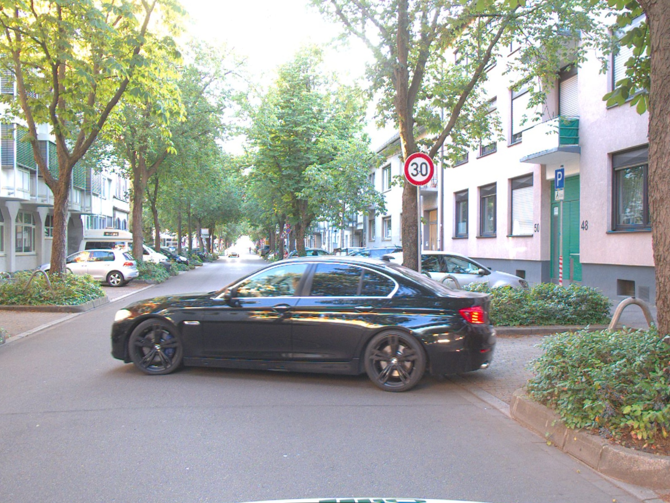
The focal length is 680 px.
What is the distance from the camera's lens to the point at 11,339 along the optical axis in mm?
11902

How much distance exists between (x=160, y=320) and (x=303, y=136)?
32.6 metres

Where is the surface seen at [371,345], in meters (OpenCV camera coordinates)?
(0.41, 1.02, 7.70)

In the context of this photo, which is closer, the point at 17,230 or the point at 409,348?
the point at 409,348

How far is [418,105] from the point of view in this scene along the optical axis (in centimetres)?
1635

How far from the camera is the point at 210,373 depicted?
835cm

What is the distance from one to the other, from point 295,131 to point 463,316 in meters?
29.0

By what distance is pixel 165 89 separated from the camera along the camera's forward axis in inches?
715

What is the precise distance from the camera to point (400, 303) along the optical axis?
7562 millimetres

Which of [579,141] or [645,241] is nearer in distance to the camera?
[645,241]

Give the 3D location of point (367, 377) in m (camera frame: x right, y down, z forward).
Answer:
(0.40, 1.45, 8.20)

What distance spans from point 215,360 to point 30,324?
797 centimetres

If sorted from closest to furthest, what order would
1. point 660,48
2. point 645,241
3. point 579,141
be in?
point 660,48, point 645,241, point 579,141

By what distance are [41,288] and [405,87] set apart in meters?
11.0

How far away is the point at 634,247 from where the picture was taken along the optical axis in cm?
1607

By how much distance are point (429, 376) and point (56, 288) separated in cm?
1271

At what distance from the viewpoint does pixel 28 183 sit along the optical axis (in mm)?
29865

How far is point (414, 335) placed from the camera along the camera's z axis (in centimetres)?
742

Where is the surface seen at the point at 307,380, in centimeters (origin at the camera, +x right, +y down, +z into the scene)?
(-32, 145, 799)

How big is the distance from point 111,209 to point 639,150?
4548 centimetres

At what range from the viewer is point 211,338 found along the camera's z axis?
8.11 meters

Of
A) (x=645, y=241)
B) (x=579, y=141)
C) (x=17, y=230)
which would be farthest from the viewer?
(x=17, y=230)
